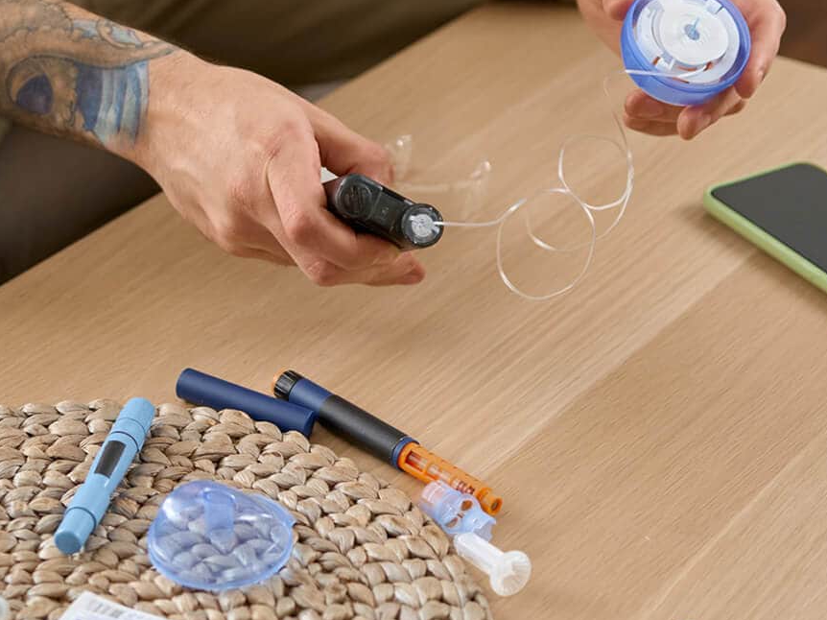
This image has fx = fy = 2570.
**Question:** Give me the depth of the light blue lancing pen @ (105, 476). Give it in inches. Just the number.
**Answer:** 41

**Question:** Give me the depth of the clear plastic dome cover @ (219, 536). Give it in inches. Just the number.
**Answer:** 40

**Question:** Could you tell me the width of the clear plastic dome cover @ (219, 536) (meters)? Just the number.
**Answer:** 0.06

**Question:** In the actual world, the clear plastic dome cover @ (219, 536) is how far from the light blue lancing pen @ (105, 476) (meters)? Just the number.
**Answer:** 0.06

